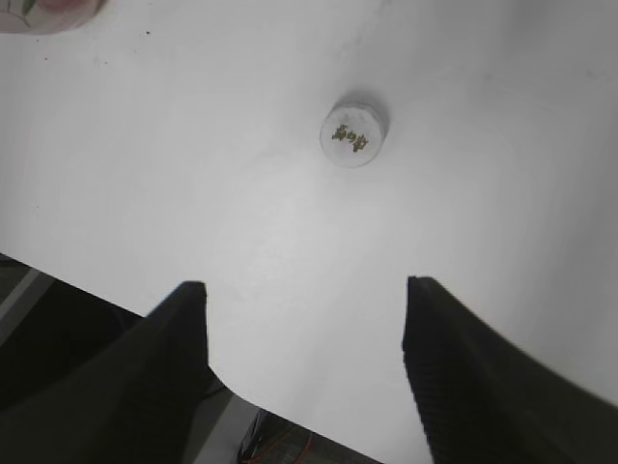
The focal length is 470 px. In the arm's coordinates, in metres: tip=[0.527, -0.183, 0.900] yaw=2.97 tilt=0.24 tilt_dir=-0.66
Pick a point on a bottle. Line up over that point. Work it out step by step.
Bottle: pixel (22, 16)
Spot straight below the gripper: (352, 190)
Error right in the image: about -0.130 m
Error up in the image: about 0.077 m
Image right, in the arm's axes = (cos(yaw), sin(yaw)) = (cos(2.97), sin(2.97)) = (-0.985, 0.171)
Image up, in the arm's axes = (-sin(yaw), cos(yaw)) = (-0.171, -0.985)
Move = error right * image right + error up * image up = -0.130 * (-0.985, 0.171) + 0.077 * (-0.171, -0.985) = (0.115, -0.098) m
Goal = tip + move = (0.527, -0.183) + (0.115, -0.098) = (0.642, -0.281) m
Distance to move = sqrt(0.115^2 + (-0.098)^2) = 0.151 m
Lined up to begin with (within 0.02 m)? 0.151 >= 0.02, so no
